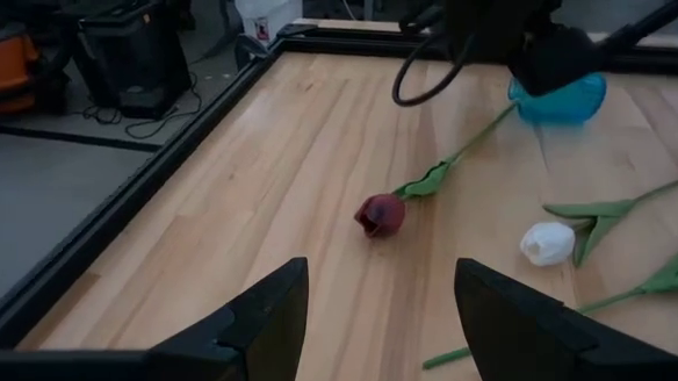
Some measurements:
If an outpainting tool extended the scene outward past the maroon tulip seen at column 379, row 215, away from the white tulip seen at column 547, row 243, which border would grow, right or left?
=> Left.
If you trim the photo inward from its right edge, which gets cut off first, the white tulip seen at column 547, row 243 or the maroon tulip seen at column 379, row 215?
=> The white tulip.
